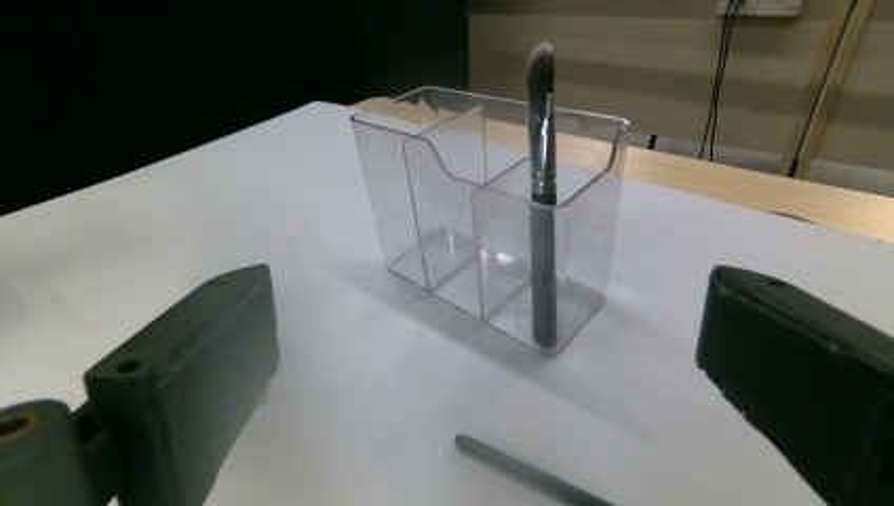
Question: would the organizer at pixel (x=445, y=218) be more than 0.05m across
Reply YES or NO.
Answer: YES

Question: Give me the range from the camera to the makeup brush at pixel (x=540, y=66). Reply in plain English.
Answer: Around 0.208m.

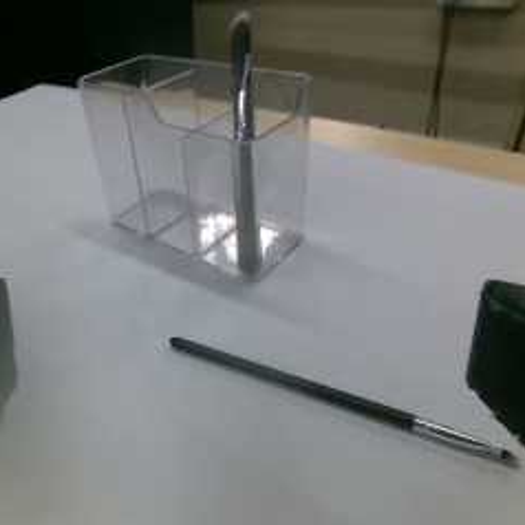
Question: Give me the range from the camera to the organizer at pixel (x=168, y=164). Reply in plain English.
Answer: Around 0.265m.

